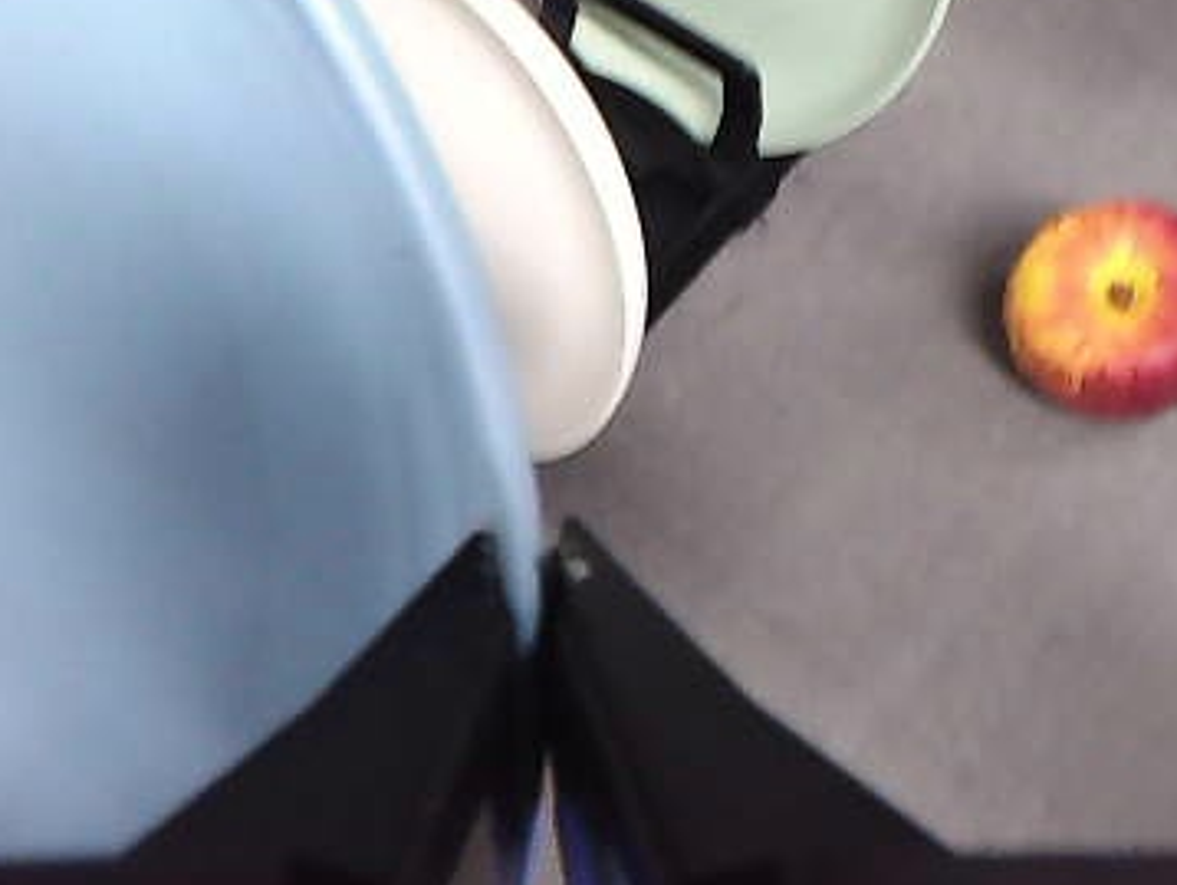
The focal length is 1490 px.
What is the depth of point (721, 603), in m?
0.525
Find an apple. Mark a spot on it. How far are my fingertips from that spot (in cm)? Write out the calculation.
Where the fingertips would meet: at (530, 570), depth ≈ 13.3 cm
Apple: at (1122, 291), depth ≈ 48.2 cm
Forward = object depth − fingertip depth = 48.2 − 13.3 = 34.9 cm
Right of the fingertips ≈ 19.1 cm
Down from the fingertips ≈ -2.0 cm
Total distance = √(forward² + right² + down²) = √(34.9² + 19.1² + (-2.0)²) = 39.8 cm
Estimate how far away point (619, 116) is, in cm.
58.3
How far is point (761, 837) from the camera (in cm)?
8.0
